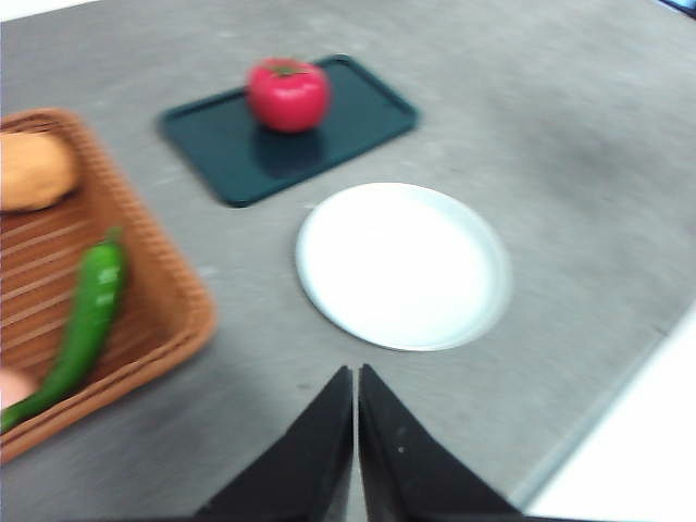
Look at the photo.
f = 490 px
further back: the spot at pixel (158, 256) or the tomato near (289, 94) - the tomato near (289, 94)
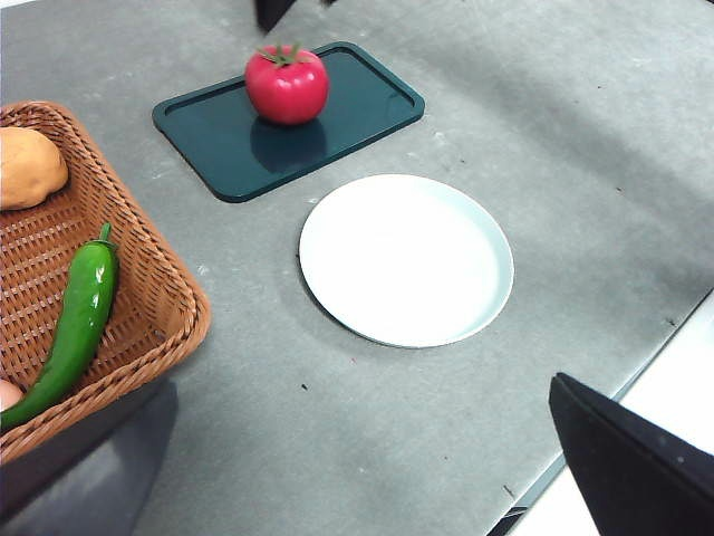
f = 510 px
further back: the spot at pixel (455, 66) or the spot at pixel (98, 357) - the spot at pixel (455, 66)
